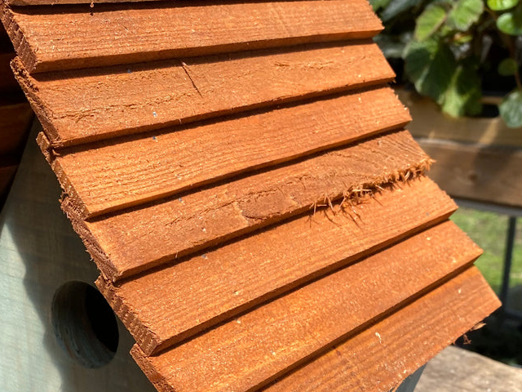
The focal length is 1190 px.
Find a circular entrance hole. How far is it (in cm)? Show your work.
Location: (85, 324)
Opposite edges: (66, 282), (101, 365)
Size in the image = sqrt((101 - 66)**2 + (365 - 282)**2) = 90 px
Real size ~ 3.3 cm
Distance from the camera = focal length * real size / size in the image = 1190 * 3.3 / 90 = 43.6 cm
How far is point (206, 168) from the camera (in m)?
0.393
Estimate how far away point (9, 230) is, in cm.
42.5
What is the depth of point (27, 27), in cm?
35.6
